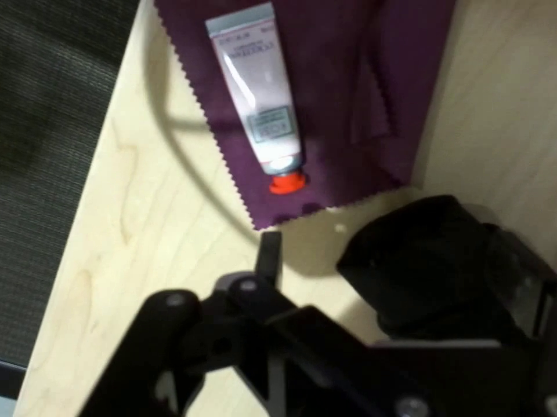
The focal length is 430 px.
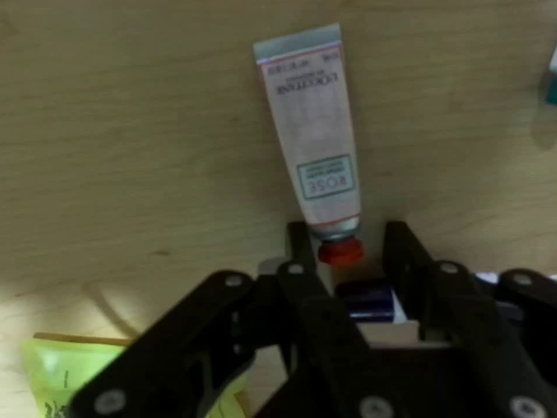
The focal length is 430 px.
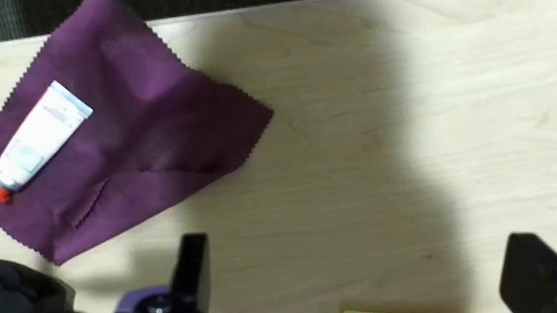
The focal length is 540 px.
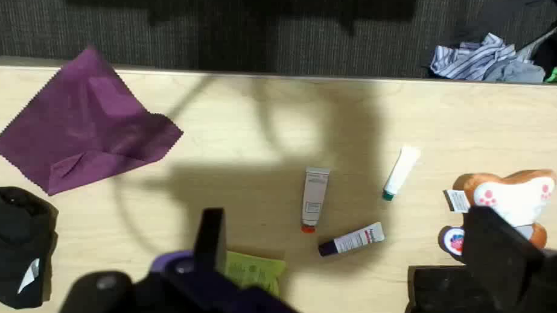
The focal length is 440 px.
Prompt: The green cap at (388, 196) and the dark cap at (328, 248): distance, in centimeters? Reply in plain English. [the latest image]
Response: A straight line from the green cap at (388, 196) to the dark cap at (328, 248) would be 9.7 cm long.

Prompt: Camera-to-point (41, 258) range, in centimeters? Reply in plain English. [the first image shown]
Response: The scene depth at point (41, 258) is 120.2 cm.

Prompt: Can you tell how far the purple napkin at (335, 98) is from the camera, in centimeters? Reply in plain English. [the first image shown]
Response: The purple napkin at (335, 98) sits 19.4 cm from the camera.

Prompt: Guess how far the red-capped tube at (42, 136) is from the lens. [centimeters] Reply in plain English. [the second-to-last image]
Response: The red-capped tube at (42, 136) has a depth from the camera of 34.8 cm.

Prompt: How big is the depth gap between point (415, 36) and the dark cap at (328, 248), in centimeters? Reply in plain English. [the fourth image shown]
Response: Seen from the camera, point (415, 36) lies further off than the dark cap at (328, 248) by about 69.3 cm.

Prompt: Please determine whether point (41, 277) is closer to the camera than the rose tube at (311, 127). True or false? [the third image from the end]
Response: False

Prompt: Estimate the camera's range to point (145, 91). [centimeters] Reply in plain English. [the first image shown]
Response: The photo places point (145, 91) at a depth of 20.0 cm.

